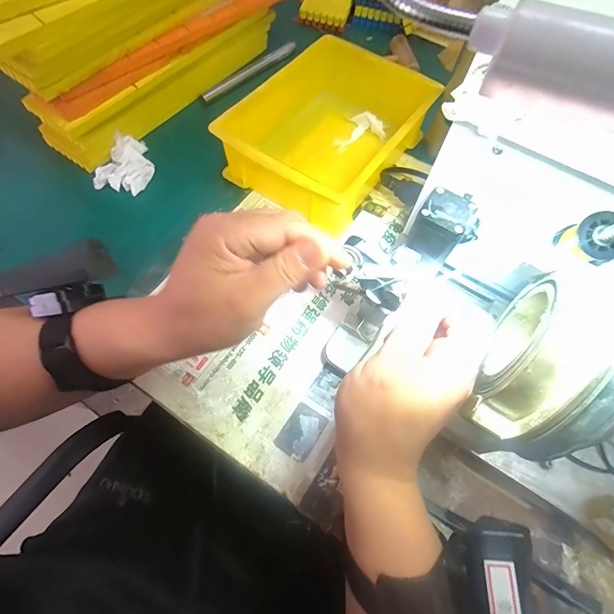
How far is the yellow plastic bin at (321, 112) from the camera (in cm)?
44.9
